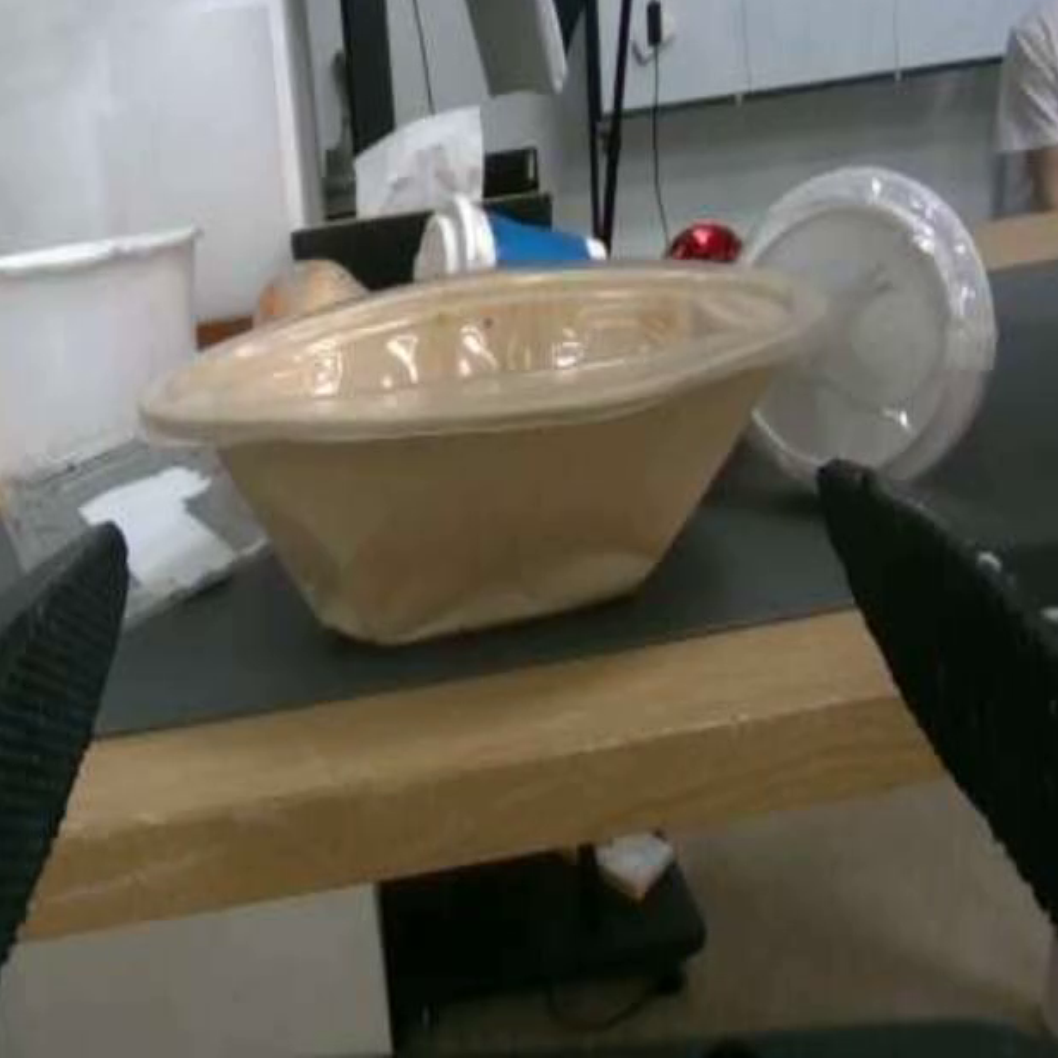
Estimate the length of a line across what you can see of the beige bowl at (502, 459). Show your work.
True span ~ 11.0 cm
Endpoints: (465, 277), (534, 614)
Apparent span = sqrt((534 - 465)**2 + (614 - 277)**2) = 344 px
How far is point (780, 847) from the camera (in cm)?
127.5
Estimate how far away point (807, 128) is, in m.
2.83
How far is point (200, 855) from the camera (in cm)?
19.0
